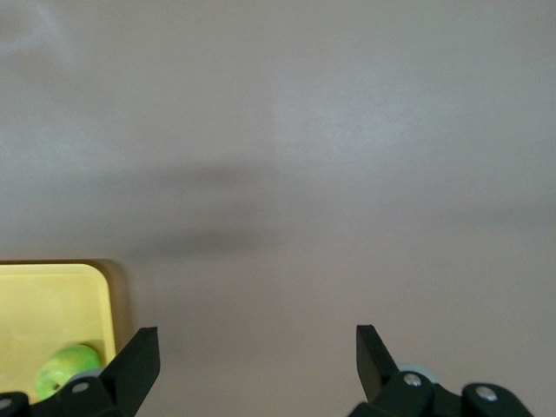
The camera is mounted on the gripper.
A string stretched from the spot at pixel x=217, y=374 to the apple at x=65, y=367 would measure nine inches.
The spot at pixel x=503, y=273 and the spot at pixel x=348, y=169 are eleven inches apart.
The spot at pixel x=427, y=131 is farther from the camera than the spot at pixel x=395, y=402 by fifteen inches.
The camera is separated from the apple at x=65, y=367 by nineteen inches.
